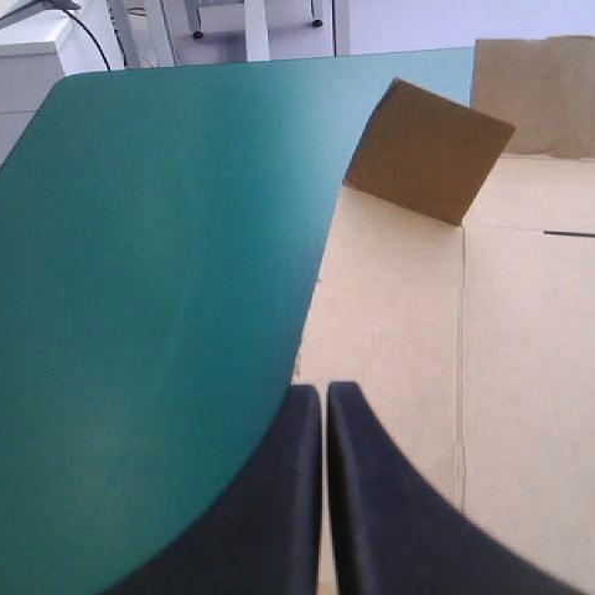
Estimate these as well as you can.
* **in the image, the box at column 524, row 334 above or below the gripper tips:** Above
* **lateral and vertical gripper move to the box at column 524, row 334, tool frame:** Right 13.1 cm, down 10.5 cm
